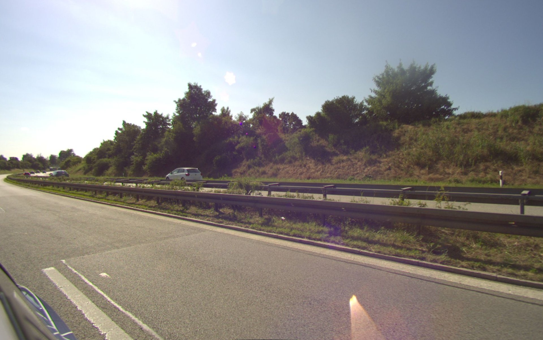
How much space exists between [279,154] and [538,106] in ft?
77.1

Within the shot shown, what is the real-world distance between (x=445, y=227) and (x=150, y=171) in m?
50.5

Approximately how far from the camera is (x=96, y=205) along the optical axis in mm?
13632

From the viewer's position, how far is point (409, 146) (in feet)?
82.9

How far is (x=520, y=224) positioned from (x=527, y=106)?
25.6 meters

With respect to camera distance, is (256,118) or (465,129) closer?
(465,129)

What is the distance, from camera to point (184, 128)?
48.0m

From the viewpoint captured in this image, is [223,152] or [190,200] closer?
[190,200]

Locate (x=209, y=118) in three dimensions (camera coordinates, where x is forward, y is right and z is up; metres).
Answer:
(52.64, -10.78, 9.19)

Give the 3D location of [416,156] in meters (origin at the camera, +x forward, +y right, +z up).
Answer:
(22.86, 12.06, 0.96)

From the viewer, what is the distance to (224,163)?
126ft

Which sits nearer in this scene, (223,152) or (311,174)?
(311,174)

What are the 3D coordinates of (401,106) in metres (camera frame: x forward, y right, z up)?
(29.15, 13.84, 6.24)

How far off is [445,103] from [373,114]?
23.0 ft

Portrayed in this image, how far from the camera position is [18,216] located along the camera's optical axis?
33.6 ft

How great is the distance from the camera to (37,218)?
32.2 ft

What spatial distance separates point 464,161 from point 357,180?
7.70m

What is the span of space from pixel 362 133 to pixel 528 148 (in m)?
13.3

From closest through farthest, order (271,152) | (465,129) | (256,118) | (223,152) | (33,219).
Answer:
(33,219) < (465,129) < (271,152) < (223,152) < (256,118)

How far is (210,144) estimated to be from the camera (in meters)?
43.9

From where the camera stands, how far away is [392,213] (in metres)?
5.21

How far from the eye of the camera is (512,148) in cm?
1984

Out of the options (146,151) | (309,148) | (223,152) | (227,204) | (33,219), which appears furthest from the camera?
(146,151)
